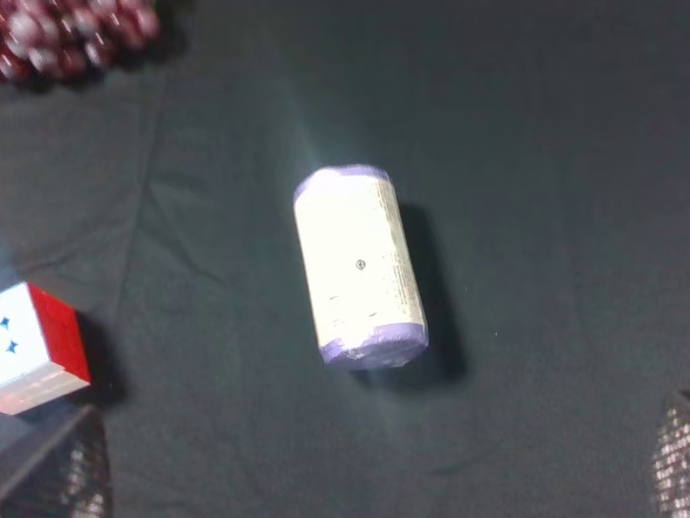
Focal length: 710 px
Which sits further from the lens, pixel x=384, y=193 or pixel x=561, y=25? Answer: Pixel x=561, y=25.
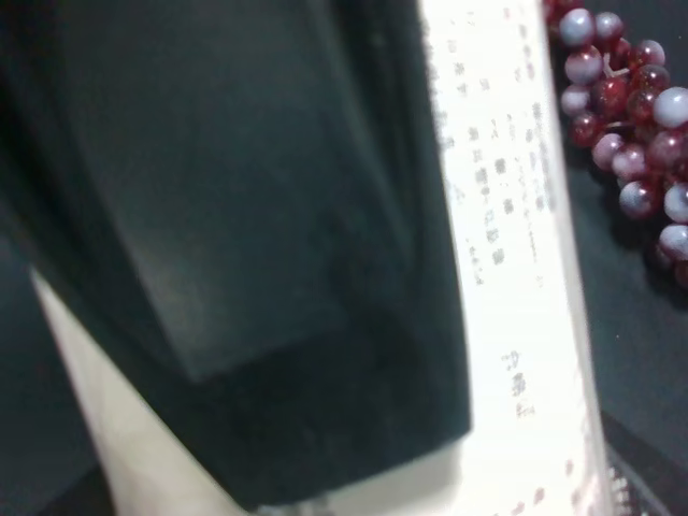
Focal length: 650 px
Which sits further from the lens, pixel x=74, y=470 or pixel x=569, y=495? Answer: Pixel x=74, y=470.
